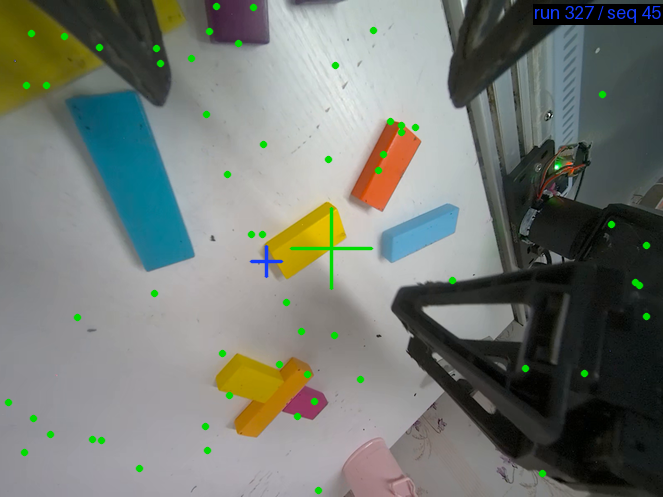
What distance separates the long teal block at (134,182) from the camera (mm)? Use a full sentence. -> From the viewpoint of this photo, the long teal block at (134,182) is 143 mm away.
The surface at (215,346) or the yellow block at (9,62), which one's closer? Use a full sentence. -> Measured from the camera, the closer of the yellow block at (9,62) and the surface at (215,346) is the yellow block at (9,62).
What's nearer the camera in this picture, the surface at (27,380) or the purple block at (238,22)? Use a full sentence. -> Between the surface at (27,380) and the purple block at (238,22), the lens is nearest to the purple block at (238,22).
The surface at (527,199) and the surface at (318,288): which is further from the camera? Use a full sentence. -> Seen from the camera, of the surface at (527,199) and the surface at (318,288) the further one is the surface at (527,199).
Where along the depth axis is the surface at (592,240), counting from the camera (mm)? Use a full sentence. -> Along the camera's viewing axis, the surface at (592,240) is 325 mm out.
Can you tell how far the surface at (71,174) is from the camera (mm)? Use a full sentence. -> In this image, the depth of the surface at (71,174) is roughly 138 mm.
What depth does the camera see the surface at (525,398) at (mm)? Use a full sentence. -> Looking through the camera, the surface at (525,398) is about 113 mm away.
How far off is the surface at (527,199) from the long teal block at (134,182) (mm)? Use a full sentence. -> Measured in 3D, the distance from the long teal block at (134,182) to the surface at (527,199) is 408 mm.
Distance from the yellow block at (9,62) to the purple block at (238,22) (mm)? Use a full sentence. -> The purple block at (238,22) and the yellow block at (9,62) are 95 mm apart.
